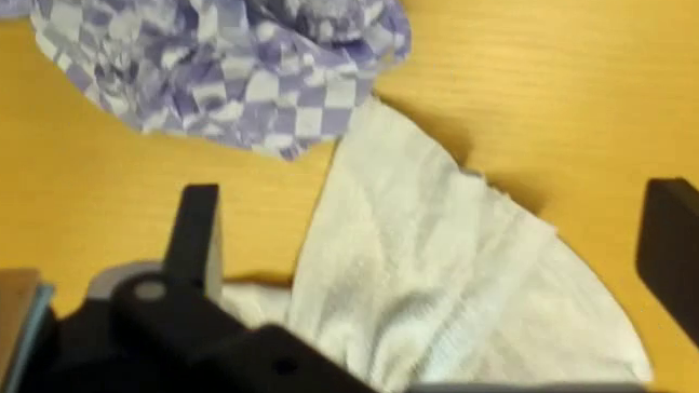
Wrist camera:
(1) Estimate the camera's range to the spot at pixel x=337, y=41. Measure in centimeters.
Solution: about 35.8 centimeters
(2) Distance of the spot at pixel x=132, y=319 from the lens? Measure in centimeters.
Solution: about 10.7 centimeters
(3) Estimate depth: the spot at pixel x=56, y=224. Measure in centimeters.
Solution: about 46.1 centimeters
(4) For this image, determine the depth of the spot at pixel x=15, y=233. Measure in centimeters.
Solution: about 46.5 centimeters
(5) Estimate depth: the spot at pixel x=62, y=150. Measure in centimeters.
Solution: about 44.0 centimeters
